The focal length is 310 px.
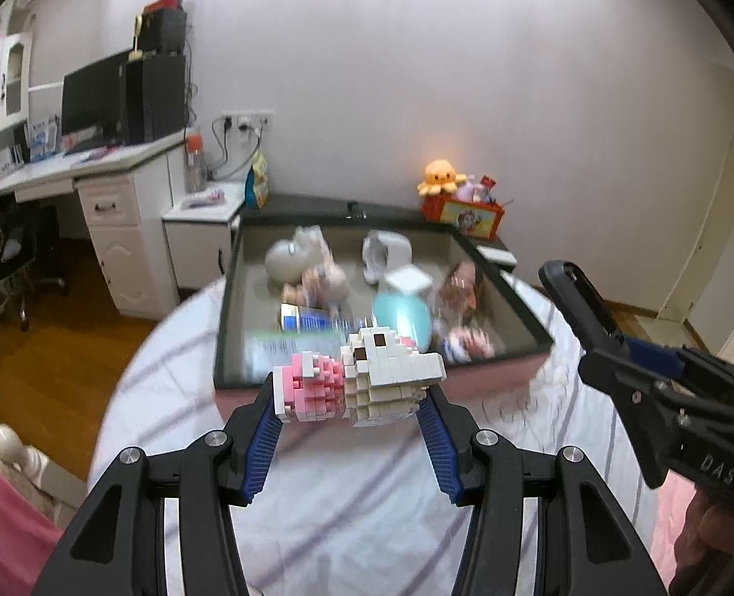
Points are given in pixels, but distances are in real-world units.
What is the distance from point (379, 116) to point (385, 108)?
4.8 centimetres

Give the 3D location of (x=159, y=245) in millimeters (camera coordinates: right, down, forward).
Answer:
(-807, -210, 986)

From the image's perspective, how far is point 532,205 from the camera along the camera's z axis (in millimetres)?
1405

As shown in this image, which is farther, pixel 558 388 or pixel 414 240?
pixel 414 240

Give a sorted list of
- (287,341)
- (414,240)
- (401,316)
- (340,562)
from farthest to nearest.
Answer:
(414,240)
(401,316)
(287,341)
(340,562)

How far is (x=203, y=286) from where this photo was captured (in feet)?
3.915

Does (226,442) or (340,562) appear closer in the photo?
(226,442)

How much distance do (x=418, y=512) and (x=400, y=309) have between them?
16.5 centimetres

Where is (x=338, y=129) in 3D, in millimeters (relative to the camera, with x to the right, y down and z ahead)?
(-112, -723, 1167)

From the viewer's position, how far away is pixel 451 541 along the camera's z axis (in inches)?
5.83

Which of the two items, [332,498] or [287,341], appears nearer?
[332,498]

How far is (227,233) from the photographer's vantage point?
103.8 cm

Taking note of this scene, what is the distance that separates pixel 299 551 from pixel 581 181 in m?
1.879

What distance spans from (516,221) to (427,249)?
52.17 inches

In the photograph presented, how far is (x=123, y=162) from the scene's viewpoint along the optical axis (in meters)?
0.673

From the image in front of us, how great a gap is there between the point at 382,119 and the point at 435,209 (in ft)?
1.485

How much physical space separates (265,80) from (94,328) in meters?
1.337

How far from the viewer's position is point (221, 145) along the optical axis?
114.3cm

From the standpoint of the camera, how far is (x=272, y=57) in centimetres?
93.3

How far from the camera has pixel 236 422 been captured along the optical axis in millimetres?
81

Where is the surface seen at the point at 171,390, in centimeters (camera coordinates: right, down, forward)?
(-15.3, 7.3, 19.7)

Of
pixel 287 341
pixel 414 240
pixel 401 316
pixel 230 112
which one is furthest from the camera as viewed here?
pixel 230 112

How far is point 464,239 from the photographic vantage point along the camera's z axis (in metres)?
0.374
